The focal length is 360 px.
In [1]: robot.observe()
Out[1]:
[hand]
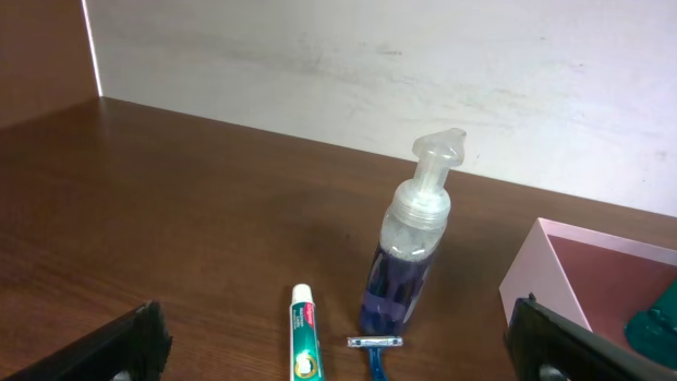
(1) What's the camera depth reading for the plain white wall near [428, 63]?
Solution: 54.9 centimeters.
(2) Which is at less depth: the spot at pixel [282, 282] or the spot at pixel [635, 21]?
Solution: The spot at pixel [282, 282].
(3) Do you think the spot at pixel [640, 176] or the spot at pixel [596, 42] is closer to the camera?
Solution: The spot at pixel [596, 42].
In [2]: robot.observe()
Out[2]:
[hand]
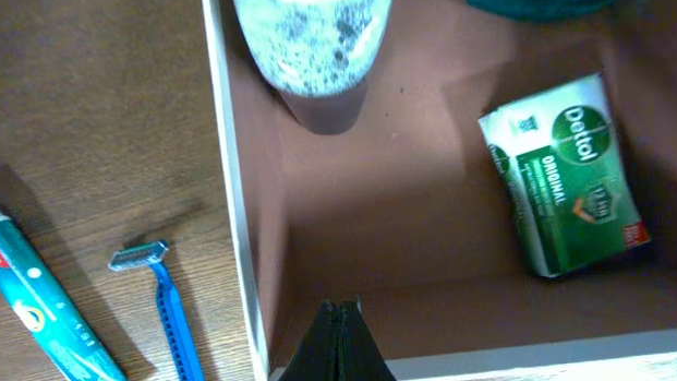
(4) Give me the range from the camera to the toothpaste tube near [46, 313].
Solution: 19.3 centimeters.
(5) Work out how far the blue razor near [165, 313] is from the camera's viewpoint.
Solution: 19.9 centimeters.
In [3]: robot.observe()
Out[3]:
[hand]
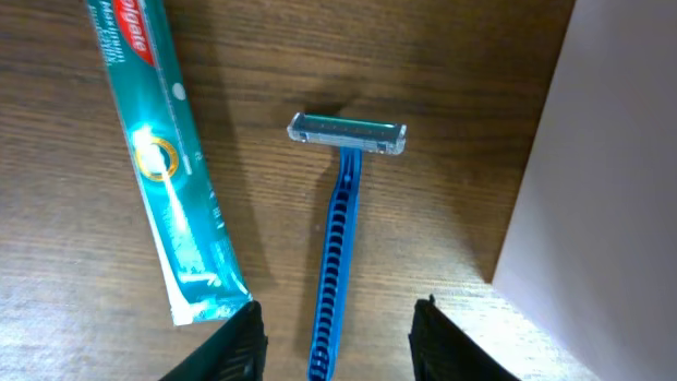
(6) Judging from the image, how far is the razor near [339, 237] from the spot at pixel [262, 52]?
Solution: 7.9 centimeters.
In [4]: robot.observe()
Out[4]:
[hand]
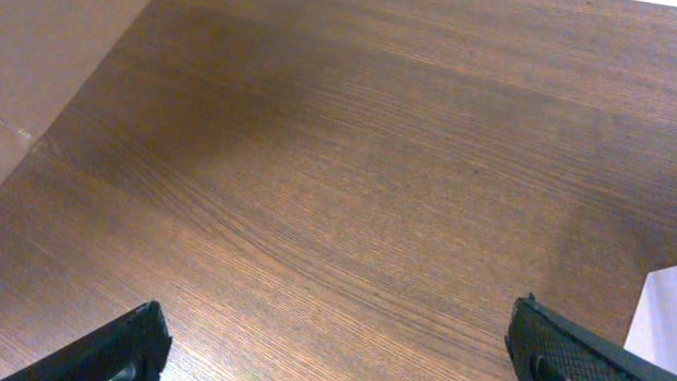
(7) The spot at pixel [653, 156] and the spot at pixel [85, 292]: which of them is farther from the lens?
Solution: The spot at pixel [85, 292].
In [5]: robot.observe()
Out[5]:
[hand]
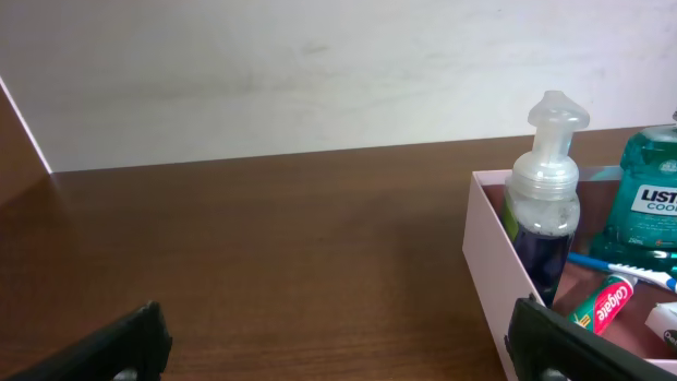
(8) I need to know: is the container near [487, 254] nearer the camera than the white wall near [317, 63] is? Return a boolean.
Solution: True
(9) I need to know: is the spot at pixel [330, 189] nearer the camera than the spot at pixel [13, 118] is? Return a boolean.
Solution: True
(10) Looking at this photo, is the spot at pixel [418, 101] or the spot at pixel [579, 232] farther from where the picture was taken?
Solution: The spot at pixel [418, 101].
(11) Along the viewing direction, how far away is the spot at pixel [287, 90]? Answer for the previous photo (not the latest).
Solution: 43.1 centimeters.
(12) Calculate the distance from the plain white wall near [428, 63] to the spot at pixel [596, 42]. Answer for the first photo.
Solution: 23.5 centimeters.
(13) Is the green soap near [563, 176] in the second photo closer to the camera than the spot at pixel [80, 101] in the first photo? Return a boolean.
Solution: True
